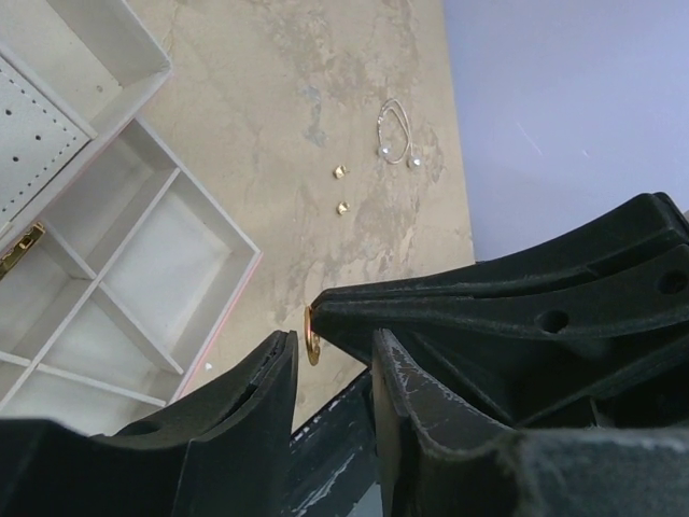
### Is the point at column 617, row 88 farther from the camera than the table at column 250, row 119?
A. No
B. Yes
B.

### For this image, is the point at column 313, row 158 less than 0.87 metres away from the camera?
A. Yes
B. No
A.

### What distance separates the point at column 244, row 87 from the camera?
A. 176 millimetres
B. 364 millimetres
B.

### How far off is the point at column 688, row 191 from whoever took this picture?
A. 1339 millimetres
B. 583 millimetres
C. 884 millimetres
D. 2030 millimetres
B.

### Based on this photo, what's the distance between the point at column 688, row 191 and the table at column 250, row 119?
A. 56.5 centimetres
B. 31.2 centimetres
A.

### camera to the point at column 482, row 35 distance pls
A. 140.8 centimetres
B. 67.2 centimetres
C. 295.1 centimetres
B.

